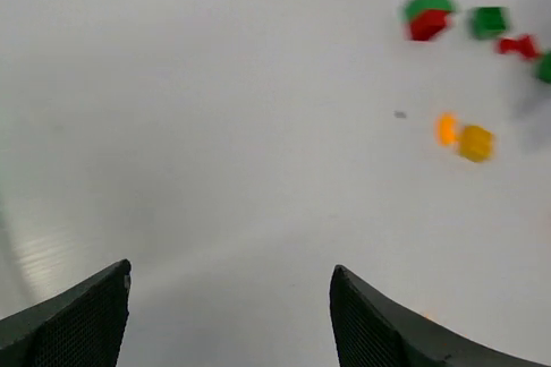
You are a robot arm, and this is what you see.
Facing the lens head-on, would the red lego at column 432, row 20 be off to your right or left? left
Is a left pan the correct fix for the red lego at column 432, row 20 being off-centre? no
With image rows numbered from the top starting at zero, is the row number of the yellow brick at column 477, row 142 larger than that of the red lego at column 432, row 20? yes
